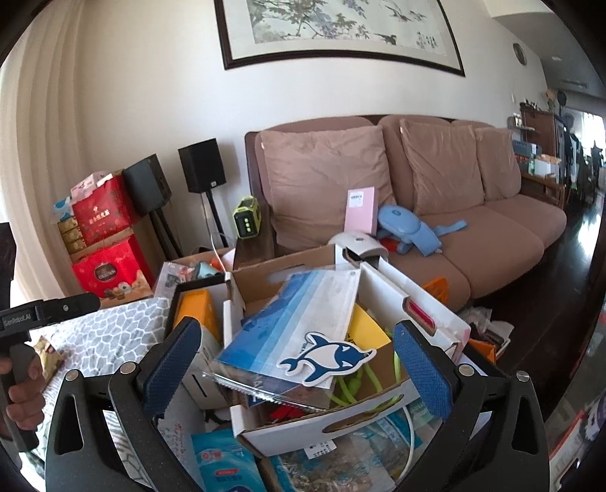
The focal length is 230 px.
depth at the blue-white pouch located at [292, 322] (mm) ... 212
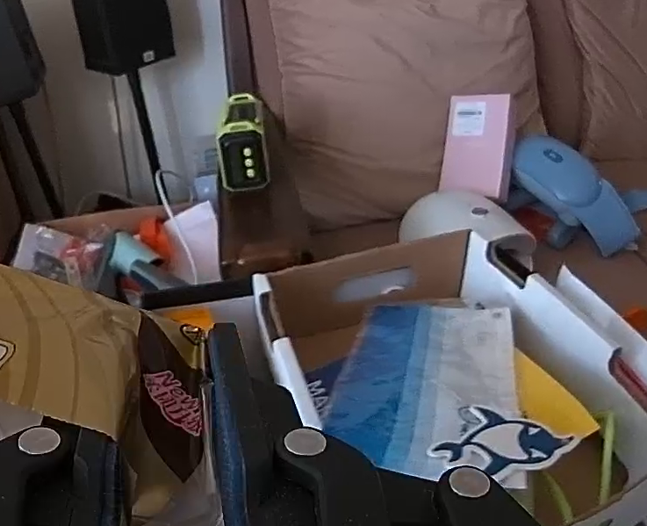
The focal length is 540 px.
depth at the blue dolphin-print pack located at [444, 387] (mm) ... 276
